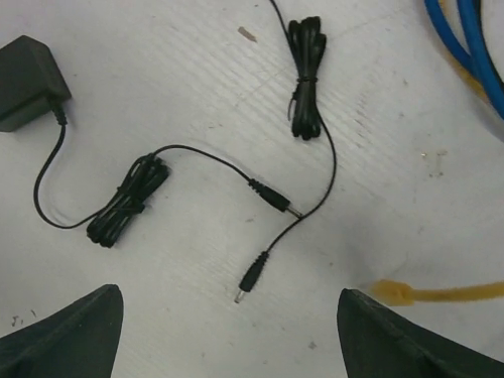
How far is it, along the gripper's heading, from the fingertips to the black adapter located at (13, 85)? Use m. Just the number.
0.142
Which way is the black adapter located at (13, 85), left or right of the gripper jaws?
left
